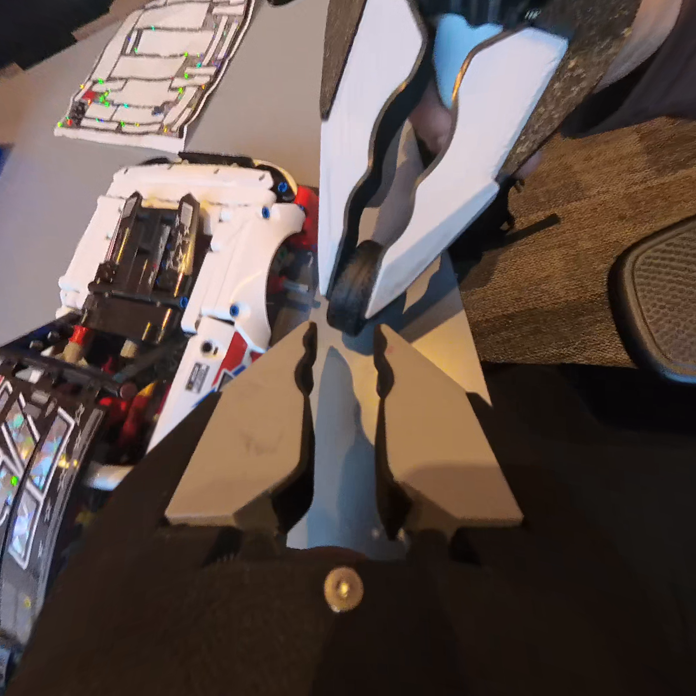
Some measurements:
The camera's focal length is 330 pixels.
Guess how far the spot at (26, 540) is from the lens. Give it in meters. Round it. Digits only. 0.11
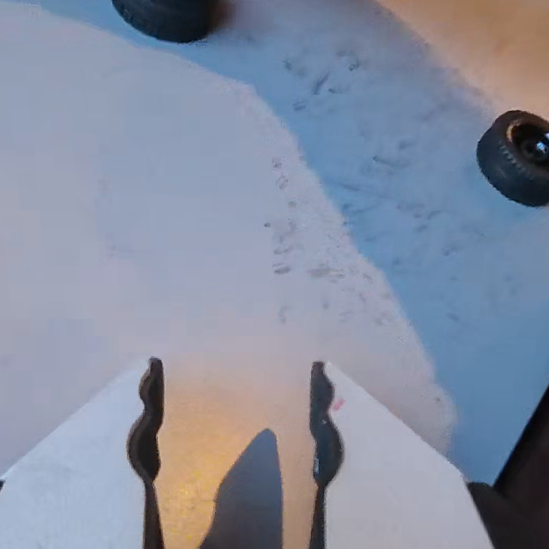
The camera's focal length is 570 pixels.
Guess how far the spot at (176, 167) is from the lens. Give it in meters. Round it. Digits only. 0.22
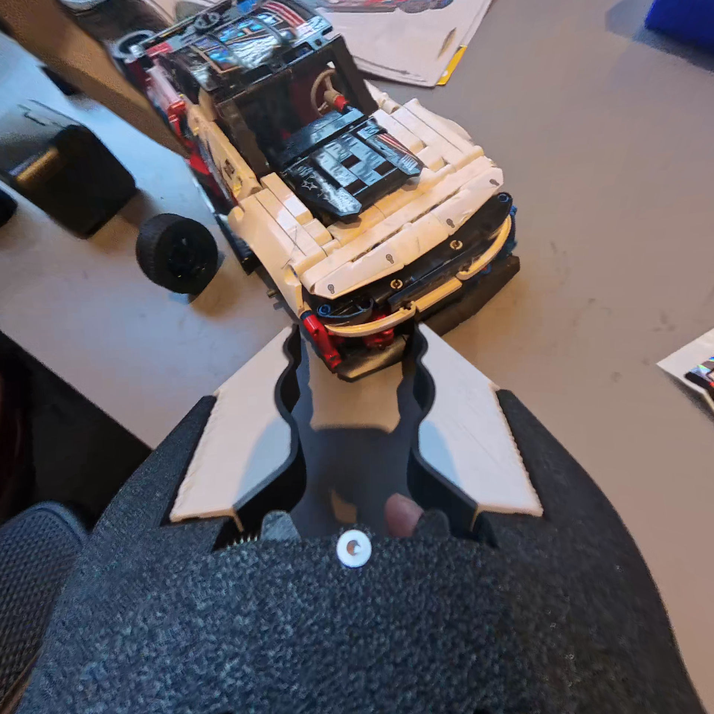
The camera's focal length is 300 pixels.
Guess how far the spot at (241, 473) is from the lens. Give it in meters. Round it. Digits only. 0.07
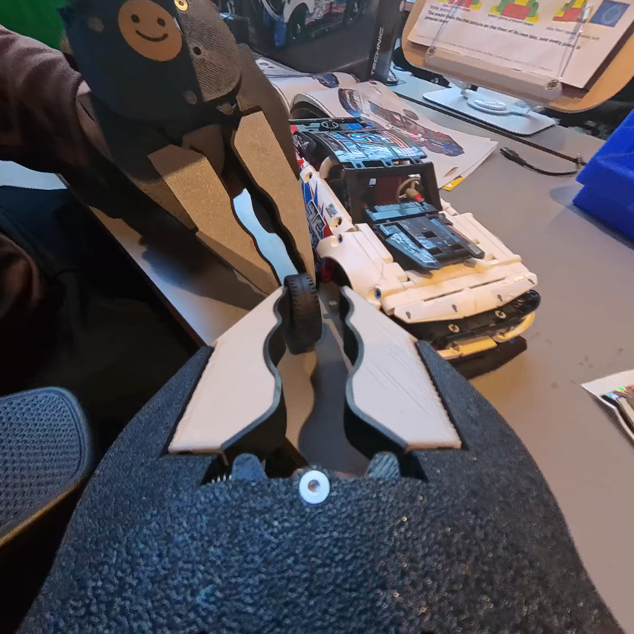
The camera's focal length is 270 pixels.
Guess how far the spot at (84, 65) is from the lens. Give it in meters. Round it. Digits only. 0.12
